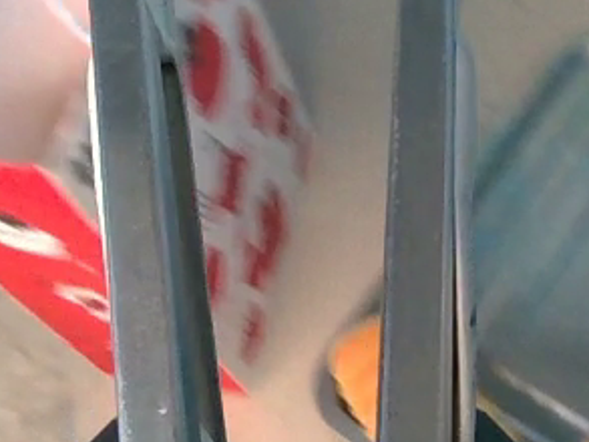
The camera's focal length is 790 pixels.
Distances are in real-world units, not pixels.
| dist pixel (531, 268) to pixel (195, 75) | 25.3 cm. |
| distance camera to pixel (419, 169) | 8.8 cm. |
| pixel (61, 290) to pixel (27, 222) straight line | 7.5 cm. |
